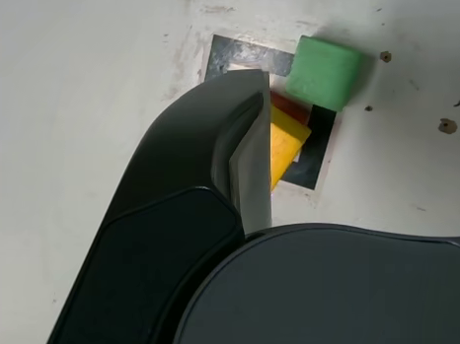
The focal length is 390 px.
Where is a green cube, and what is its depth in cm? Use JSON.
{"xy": [325, 67], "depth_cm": 24.3}
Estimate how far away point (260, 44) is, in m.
0.29
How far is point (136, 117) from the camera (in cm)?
33.1
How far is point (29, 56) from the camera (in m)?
0.35
